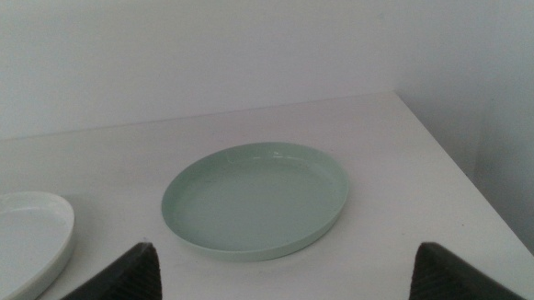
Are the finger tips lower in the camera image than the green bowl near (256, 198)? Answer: yes
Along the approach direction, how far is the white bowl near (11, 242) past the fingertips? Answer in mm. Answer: 251
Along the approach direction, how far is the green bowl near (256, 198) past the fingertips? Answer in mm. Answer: 291
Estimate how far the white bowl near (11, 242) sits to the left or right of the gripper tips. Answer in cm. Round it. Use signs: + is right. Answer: -25
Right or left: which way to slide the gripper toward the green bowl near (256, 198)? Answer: left
